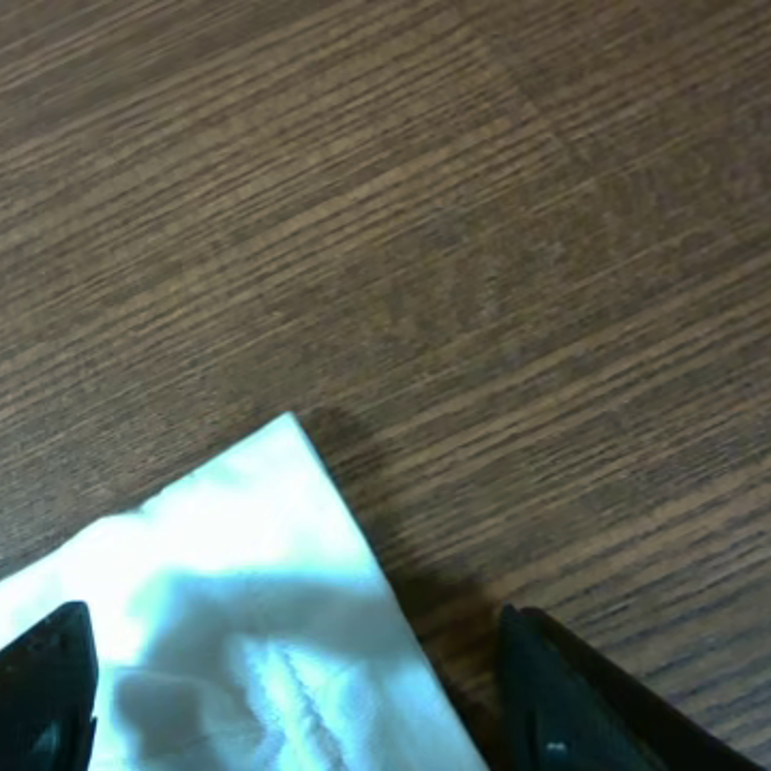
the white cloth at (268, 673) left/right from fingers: 0.6 centimetres to the left
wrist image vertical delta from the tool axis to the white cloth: 1.1 centimetres down
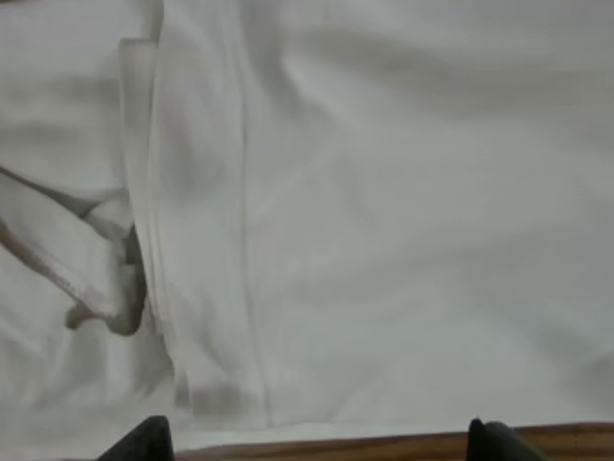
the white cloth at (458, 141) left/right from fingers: 3.8 centimetres to the right
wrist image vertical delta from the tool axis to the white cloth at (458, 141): 2.0 centimetres up
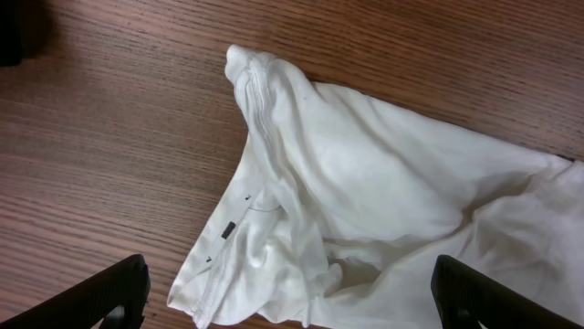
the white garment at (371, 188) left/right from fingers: 4.8 centimetres to the right
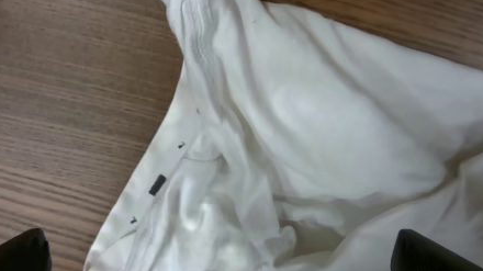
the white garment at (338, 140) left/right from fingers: 5.6 centimetres to the right
